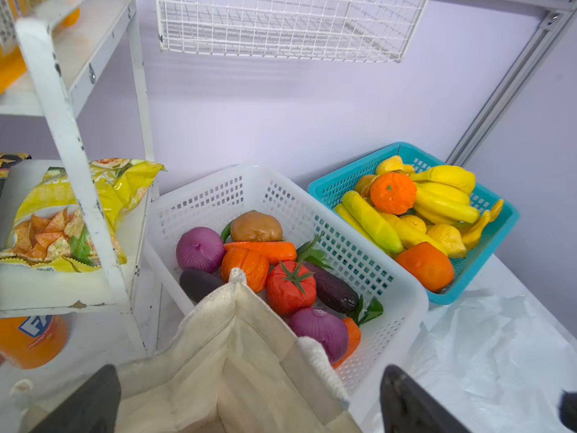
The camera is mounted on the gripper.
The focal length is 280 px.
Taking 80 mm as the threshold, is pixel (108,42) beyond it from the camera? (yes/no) Yes.
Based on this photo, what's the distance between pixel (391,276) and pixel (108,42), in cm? 39.5 cm.
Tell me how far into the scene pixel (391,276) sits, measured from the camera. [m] 0.408 m.
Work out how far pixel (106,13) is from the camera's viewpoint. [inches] 7.6 in.
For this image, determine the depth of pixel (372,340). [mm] 379 mm.
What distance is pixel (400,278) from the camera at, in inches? 15.8 in.
